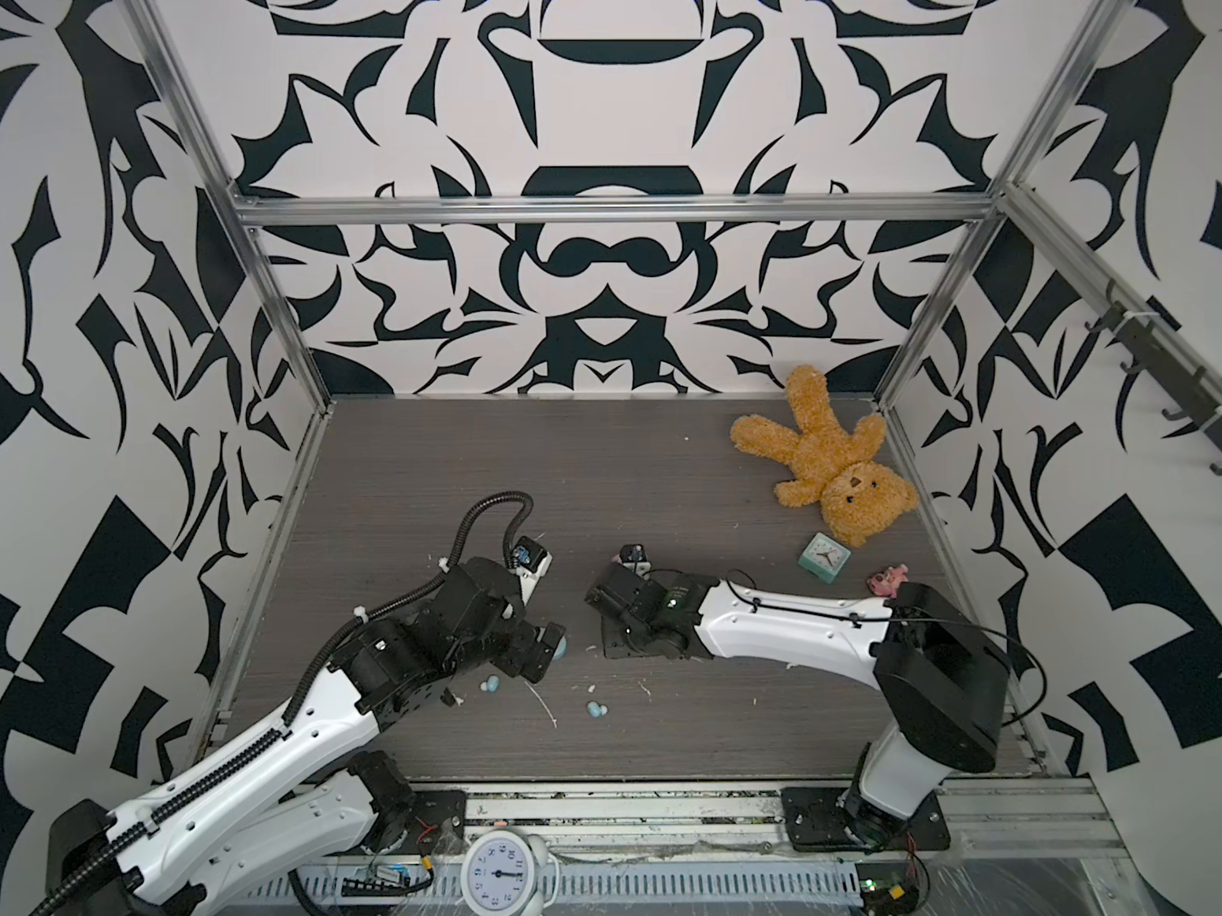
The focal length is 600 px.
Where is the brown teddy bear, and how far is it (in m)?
(862, 497), 0.981 m
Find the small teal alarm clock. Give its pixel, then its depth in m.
(822, 554), 0.991 m
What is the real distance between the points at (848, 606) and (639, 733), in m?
0.430
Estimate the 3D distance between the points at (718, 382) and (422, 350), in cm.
61.9
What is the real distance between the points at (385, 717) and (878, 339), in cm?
112.3
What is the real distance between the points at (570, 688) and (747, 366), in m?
0.742
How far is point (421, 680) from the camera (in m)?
0.518
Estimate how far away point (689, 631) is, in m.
0.596
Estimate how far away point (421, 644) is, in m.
0.566
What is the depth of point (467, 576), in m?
0.555
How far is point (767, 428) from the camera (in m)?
1.095
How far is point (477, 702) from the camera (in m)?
0.856
